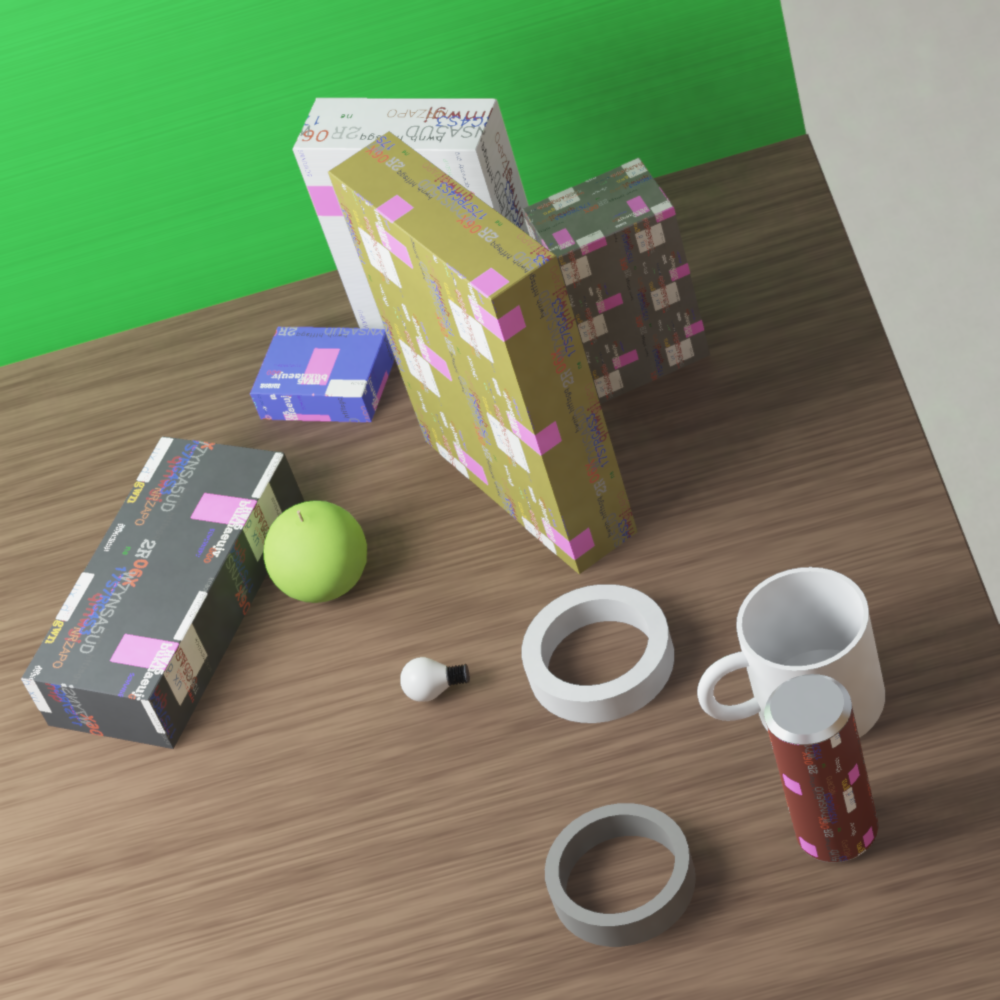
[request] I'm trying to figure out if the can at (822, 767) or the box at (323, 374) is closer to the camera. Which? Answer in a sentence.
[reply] Of the two, the can at (822, 767) and the box at (323, 374), the one nearest the camera is the can.
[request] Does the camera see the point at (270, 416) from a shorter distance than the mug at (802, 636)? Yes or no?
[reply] no
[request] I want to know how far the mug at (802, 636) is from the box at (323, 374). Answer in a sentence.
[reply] As the crow flies, the mug at (802, 636) to the box at (323, 374) is 0.47 m.
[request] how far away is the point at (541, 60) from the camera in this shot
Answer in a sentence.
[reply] Looking through the camera, the point at (541, 60) is about 2.25 m away.
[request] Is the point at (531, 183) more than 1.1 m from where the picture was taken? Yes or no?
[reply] yes
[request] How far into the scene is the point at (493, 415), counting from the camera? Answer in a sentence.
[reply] The distance from the camera to the point at (493, 415) is 1.90 m.
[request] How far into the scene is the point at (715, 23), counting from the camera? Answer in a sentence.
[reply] Measured from the camera, the point at (715, 23) is 2.25 m away.
